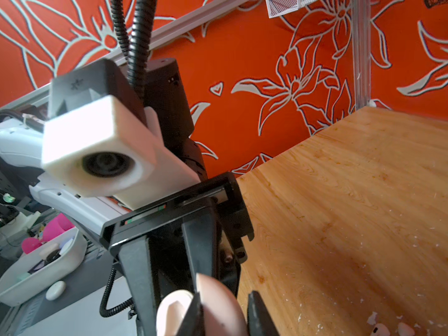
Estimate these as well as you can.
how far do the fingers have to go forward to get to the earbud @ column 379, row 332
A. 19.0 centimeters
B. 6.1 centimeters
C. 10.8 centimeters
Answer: C. 10.8 centimeters
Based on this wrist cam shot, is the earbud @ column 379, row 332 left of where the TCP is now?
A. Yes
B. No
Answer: B. No
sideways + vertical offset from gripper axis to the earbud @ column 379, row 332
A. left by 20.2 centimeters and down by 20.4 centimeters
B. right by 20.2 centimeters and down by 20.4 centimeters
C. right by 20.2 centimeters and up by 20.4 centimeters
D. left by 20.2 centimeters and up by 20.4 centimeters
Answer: B. right by 20.2 centimeters and down by 20.4 centimeters
